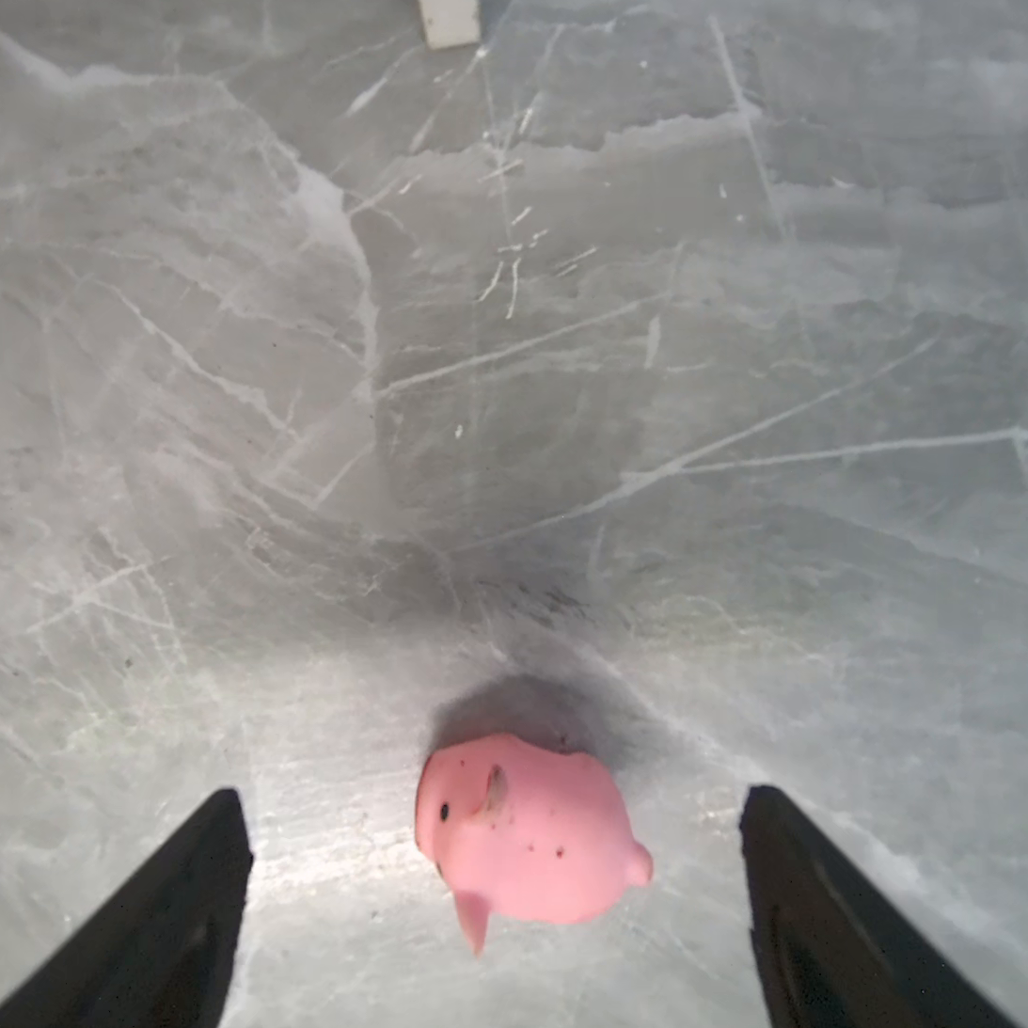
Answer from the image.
width of the pink pig (cm) = 4
